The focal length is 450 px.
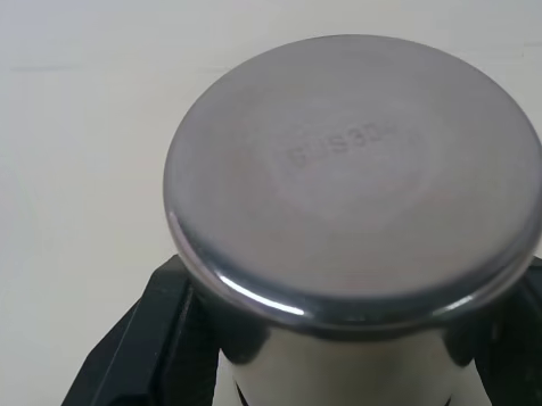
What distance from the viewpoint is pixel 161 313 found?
6.7cm

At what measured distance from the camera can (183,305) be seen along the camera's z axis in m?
0.069

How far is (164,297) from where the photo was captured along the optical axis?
7.0cm

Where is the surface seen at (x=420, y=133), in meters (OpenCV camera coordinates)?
(0.021, -0.010, 0.063)

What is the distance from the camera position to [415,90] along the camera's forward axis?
67mm

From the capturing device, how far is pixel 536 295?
65mm

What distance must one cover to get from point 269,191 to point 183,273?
23mm

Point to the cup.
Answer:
(356,247)

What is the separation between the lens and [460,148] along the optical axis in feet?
0.200

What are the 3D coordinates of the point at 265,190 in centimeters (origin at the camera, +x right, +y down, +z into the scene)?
(-0.1, -0.2, 6.1)

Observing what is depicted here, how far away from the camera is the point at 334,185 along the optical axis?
0.060 m

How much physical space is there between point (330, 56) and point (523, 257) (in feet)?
0.139

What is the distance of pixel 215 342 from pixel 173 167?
0.033 meters

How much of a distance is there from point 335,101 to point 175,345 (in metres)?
0.042

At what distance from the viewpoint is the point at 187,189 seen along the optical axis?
2.44 inches
